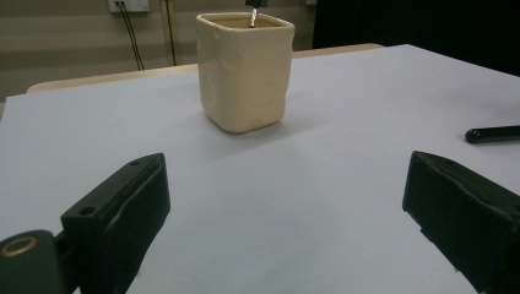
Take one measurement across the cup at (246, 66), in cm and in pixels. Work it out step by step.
Real size ≈ 9.6 cm
Opposite edges: (198, 66), (290, 66)
Size in the image = 290 − 198 = 92 px
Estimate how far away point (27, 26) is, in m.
1.07
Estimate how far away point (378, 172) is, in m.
0.26
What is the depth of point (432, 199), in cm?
8.4
